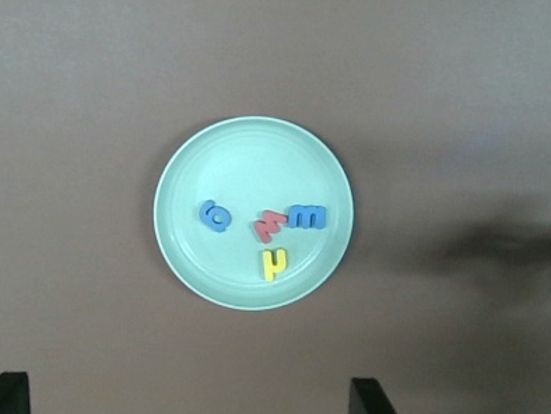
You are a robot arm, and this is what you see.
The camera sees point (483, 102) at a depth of 56.5 centimeters.
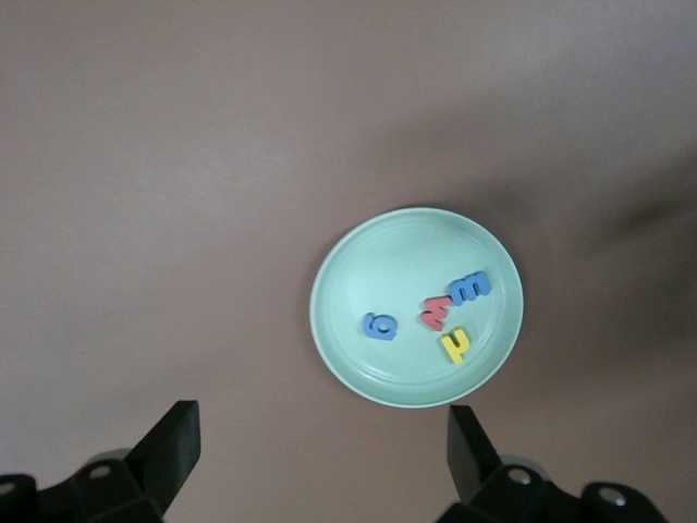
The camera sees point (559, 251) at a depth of 40.8 centimeters.
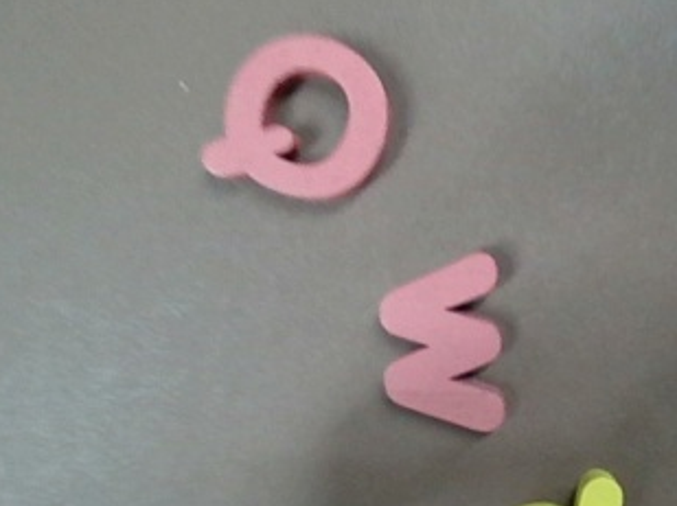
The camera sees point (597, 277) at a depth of 16.9 centimeters.
